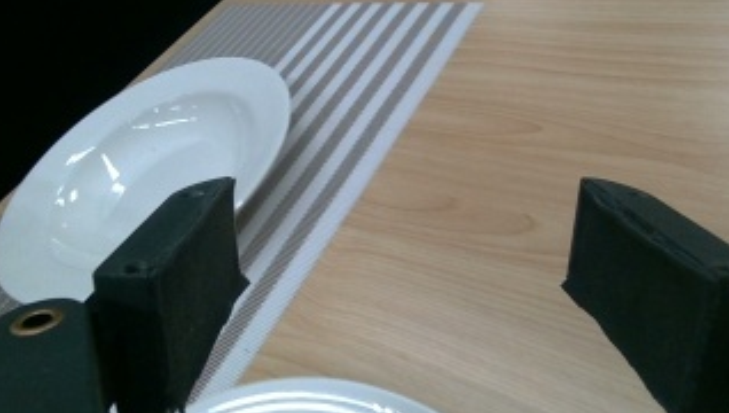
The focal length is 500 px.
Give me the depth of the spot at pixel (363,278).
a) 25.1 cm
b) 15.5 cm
a)

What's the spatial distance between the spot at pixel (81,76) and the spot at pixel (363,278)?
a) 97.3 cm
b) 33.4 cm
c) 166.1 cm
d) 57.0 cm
a)

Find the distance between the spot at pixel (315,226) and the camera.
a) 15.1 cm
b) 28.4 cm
b)

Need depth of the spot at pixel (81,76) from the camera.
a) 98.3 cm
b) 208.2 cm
a)

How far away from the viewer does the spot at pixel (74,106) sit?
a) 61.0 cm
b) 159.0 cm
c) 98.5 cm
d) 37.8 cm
c)

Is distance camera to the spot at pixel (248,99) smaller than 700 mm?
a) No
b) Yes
b)

